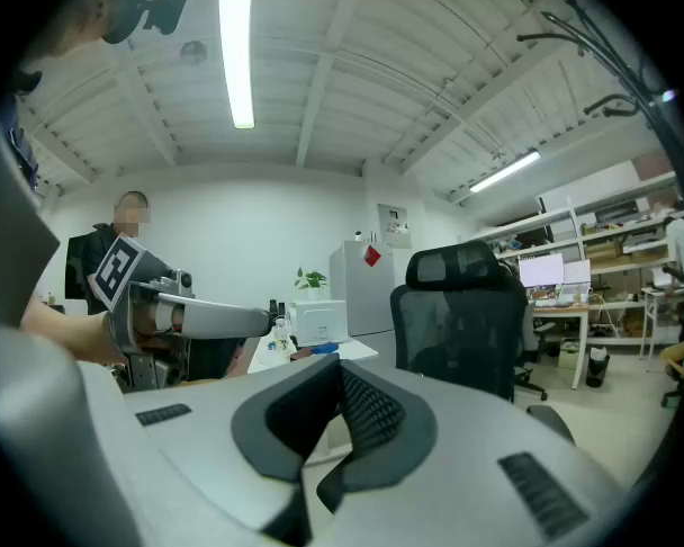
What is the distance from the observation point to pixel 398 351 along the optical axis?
2.077ft

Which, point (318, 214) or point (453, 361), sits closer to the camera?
point (453, 361)

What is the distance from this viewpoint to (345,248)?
1.411 metres

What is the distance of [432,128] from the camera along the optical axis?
58.35 inches

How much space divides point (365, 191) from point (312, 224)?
0.905m

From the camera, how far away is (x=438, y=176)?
7.691 ft

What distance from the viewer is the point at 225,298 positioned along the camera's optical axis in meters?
1.554

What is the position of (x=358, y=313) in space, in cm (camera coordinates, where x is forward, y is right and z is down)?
(138.5, 13.7, 33.4)

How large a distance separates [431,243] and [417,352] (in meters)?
2.261

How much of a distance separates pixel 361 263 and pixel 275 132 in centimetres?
176.4

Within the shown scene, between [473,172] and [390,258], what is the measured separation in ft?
7.755

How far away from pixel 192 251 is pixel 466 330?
231.1 cm

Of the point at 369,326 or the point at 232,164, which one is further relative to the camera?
the point at 232,164

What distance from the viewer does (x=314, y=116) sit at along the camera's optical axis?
48.07 inches

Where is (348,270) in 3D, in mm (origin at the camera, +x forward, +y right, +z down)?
(1396, 52, -23)

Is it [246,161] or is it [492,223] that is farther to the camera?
[492,223]

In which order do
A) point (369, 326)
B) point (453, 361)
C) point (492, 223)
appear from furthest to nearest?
point (492, 223), point (369, 326), point (453, 361)

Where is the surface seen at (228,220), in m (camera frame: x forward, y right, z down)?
(1.621, -1.256, -0.596)

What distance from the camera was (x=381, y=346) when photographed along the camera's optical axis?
4.677 feet

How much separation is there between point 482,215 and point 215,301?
15.154ft

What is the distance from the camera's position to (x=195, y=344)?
11.0 centimetres

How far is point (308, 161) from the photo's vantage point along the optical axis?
198.2 centimetres

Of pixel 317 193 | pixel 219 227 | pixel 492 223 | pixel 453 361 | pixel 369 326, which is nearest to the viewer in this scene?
pixel 453 361
